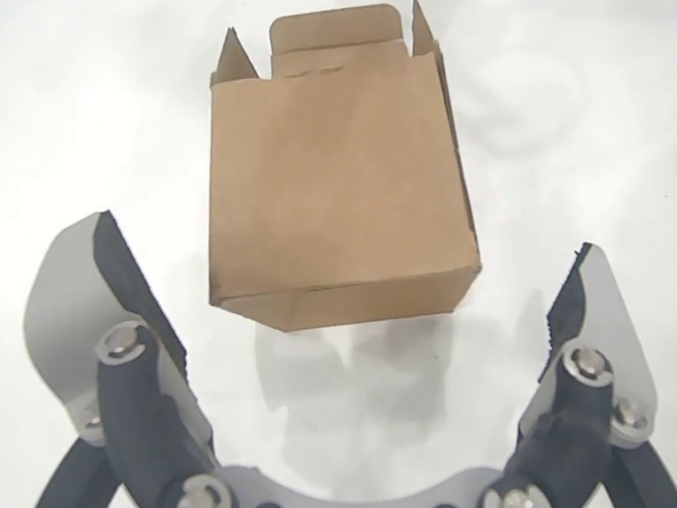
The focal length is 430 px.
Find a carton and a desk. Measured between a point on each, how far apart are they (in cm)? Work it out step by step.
Carton: at (339, 194), depth ≈ 13.2 cm
Desk: at (663, 62), depth ≈ 23.1 cm
Difference across the image ≈ 19.4 cm
Depth difference = 23.1 - 13.2 = 9.9 cm
Distance = √(difference across the image² + depth difference²) = √(19.4² + 9.9²) = 21.8 cm
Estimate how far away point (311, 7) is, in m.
0.27
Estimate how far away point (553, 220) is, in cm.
20.6
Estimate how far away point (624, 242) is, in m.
0.20
